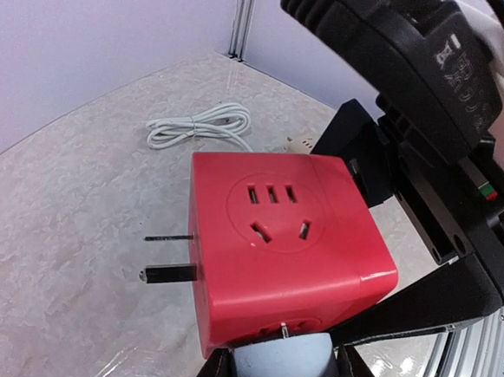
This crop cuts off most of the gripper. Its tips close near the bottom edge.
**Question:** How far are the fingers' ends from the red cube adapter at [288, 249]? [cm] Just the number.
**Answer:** 4.1

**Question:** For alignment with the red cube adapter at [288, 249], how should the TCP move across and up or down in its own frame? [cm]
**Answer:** 0.1 right, 4.1 up

